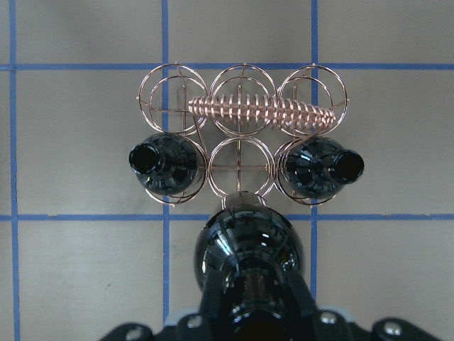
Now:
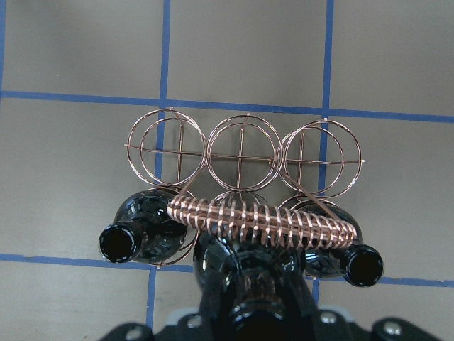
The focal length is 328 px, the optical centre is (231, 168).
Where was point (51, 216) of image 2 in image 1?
[70, 177]
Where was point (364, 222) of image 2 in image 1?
hidden
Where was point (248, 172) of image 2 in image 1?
[247, 125]
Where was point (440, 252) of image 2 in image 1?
[425, 188]
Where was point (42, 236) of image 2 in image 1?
[63, 196]
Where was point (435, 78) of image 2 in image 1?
[413, 29]
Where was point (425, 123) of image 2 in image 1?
[406, 71]
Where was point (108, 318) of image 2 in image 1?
[128, 266]
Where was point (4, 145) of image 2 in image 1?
[22, 115]
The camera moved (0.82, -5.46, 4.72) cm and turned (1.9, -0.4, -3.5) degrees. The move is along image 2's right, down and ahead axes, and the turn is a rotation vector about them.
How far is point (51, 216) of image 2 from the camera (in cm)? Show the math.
Same point in image 1: (70, 177)
Lens distortion: small
Without the rotation = (70, 177) rotated by (-1.9, 0.4, 3.5) degrees = (72, 178)
Parallax in y = 178 - 216 = -38 px
Pixels from centre = 178 - 168 = 10 px
Depth = (focal length · move down - pixels from centre · move ahead) / parallax = (328 · (-5.46) - 10 · 4.72) / (-38) = (-1790.88 - 47.2) / (-38) = -1838.08 / (-38) = 48.4 cm
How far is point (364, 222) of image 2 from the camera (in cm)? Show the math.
Same point in image 1: hidden, so can't triangulate
Depth ≈ 47.8 cm
